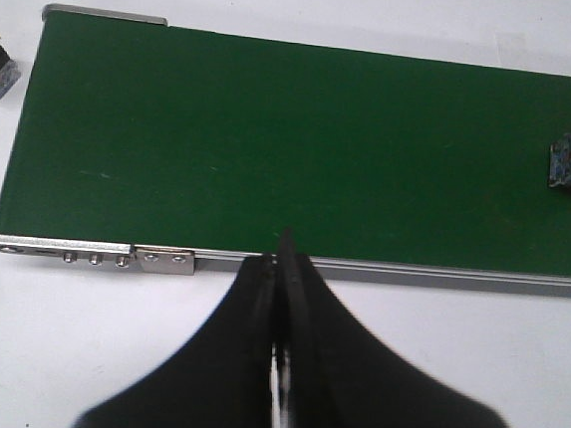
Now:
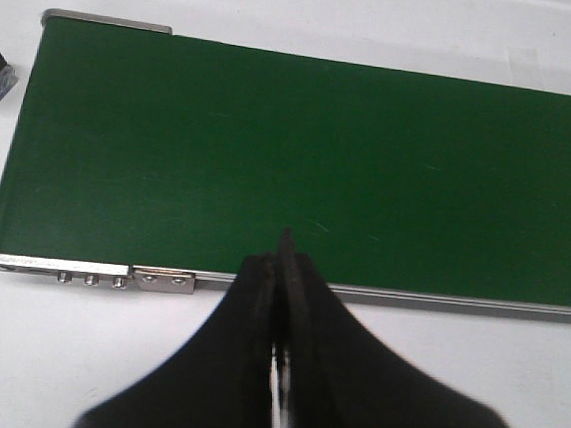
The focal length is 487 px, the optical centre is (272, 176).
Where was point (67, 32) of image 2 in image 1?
[67, 26]
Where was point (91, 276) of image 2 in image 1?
[95, 255]
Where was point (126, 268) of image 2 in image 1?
[128, 247]
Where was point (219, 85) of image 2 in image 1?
[214, 72]
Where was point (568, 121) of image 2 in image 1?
[552, 100]
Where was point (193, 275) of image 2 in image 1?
[193, 252]
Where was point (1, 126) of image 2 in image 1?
[6, 119]
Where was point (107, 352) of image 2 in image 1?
[113, 331]
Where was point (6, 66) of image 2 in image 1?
[9, 61]
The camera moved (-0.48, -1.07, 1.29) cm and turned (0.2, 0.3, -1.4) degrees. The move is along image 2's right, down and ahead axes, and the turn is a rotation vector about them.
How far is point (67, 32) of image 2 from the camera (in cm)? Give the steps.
Same point in image 1: (67, 26)
Lens distortion: small
Corrected for the turn = (67, 26) rotated by (-0.2, -0.3, 1.4) degrees = (68, 23)
Disparity in y = 23 − 32 = -9 px, too small to triangulate
Estimated depth ≈ 30.6 cm
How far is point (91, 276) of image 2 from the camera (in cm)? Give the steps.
Same point in image 1: (95, 255)
Lens distortion: small
Corrected for the turn = (95, 255) rotated by (-0.2, -0.3, 1.4) degrees = (90, 253)
Disparity in y = 253 − 276 = -23 px
Pixels from centre = 253 − 176 = 77 px
Depth = (focal length × move down − pixels from centre × move ahead) ÷ disparity = (487 × (-1.07) − 77 × 1.29) ÷ (-23) = (-521.09 − 99.33) ÷ (-23) = -620.42 ÷ (-23) = 27.0 cm
